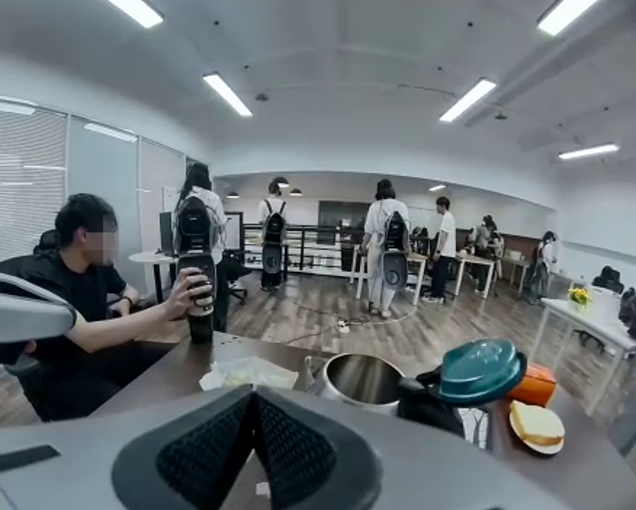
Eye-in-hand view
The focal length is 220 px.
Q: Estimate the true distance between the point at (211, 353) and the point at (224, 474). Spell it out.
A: Forty-six centimetres.
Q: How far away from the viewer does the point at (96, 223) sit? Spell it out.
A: Forty-two centimetres.
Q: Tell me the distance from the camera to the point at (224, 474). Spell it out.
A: Six centimetres.
